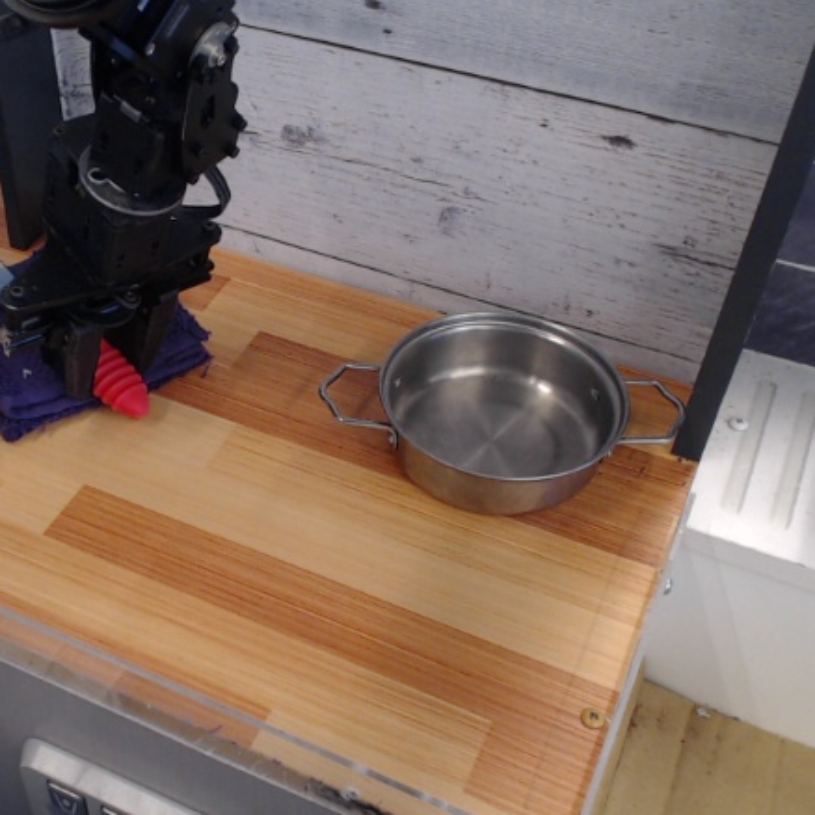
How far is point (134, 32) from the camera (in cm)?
33.0
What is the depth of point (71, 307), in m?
0.44
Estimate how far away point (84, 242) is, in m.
0.43
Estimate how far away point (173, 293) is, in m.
0.47
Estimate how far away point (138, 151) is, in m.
0.39
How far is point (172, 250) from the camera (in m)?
0.46
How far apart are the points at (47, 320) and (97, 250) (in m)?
0.04
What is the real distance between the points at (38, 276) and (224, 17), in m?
0.13
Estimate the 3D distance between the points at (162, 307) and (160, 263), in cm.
2.2
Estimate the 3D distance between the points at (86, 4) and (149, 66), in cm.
5.1
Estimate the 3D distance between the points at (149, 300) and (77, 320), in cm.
3.8
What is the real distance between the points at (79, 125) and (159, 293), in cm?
7.6
